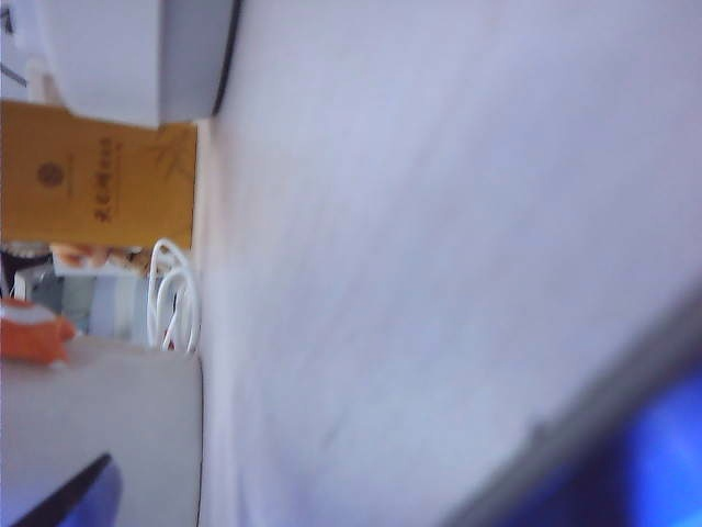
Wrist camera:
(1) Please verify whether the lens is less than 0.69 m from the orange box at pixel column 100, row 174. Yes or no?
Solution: yes
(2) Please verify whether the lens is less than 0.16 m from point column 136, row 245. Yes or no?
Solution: no
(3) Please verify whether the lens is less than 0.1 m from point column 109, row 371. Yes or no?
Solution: no
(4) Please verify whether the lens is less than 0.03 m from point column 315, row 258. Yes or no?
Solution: no
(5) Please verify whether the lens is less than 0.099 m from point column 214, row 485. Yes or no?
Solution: no
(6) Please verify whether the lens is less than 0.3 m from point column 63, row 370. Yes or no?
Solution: yes
